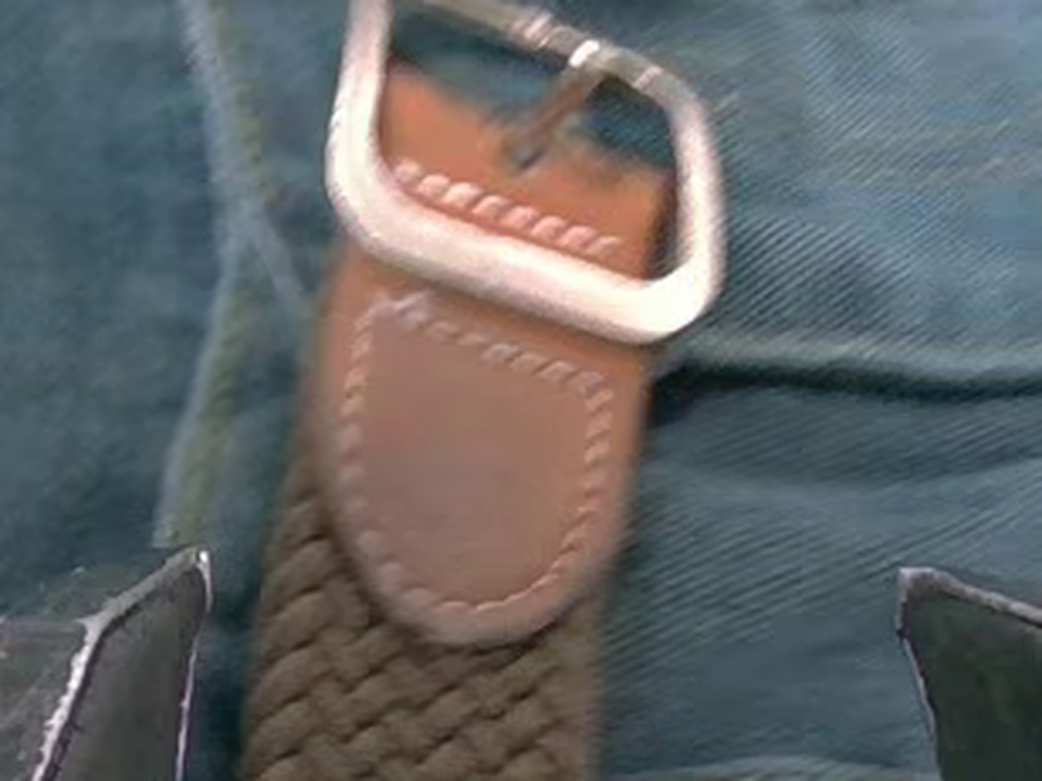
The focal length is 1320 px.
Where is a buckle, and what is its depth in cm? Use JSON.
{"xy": [421, 241], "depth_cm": 12.1}
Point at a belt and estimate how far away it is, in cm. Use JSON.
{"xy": [519, 265], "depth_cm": 12.2}
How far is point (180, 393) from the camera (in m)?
0.13
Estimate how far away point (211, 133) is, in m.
0.14
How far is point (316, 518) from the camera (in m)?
0.12
